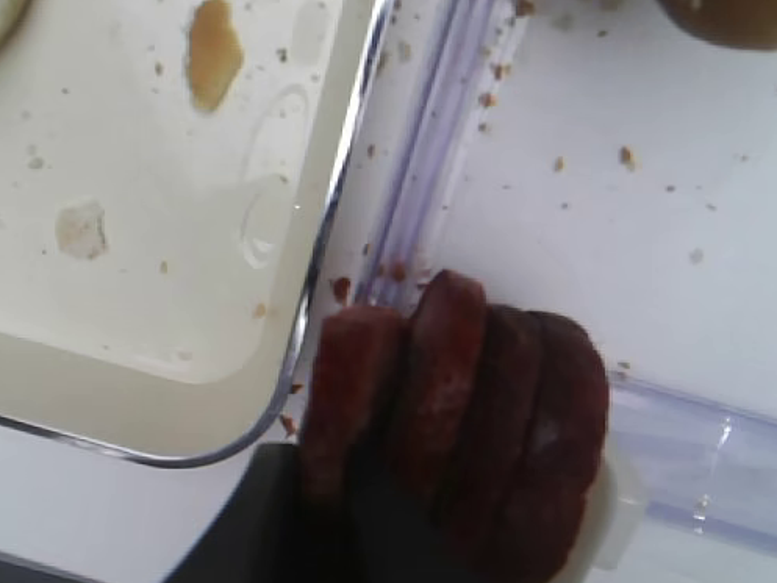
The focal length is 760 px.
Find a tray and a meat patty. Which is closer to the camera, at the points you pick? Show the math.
Tray: pixel (149, 350), depth ≈ 19.4 cm
Meat patty: pixel (451, 318), depth ≈ 12.0 cm
Comparison: 12.0 < 19.4
Closer to the camera: meat patty
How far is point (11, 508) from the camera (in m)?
0.216
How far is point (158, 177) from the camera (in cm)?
18.0
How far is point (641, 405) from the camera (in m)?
0.186
